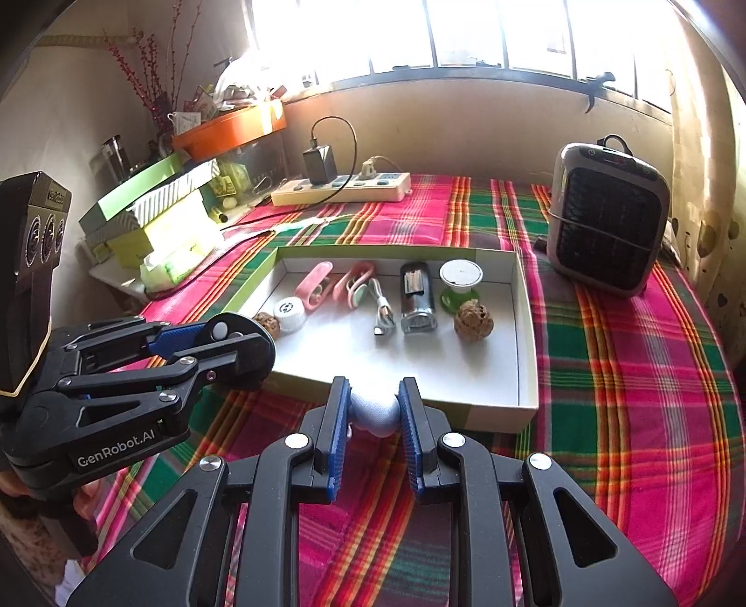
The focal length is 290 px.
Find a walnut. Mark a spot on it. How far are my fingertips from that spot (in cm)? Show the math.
Where the fingertips would meet: pixel (373, 392), depth: about 12.9 cm
Walnut: pixel (472, 323), depth: about 18.9 cm
Ahead = object depth - fingertip depth = 18.9 - 12.9 = 6.0 cm
Right of the fingertips: about 6.8 cm
Down from the fingertips: about -3.0 cm
Total distance = sqrt(ahead^2 + right^2 + down^2) = sqrt(6.0^2 + 6.8^2 + (-3.0)^2) = 9.6 cm
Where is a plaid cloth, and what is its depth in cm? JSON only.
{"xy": [604, 388], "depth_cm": 15.0}
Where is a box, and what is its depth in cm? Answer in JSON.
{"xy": [485, 386], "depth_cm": 17.6}
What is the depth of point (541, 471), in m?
0.059
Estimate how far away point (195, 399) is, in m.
0.098
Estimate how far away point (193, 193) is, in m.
0.442
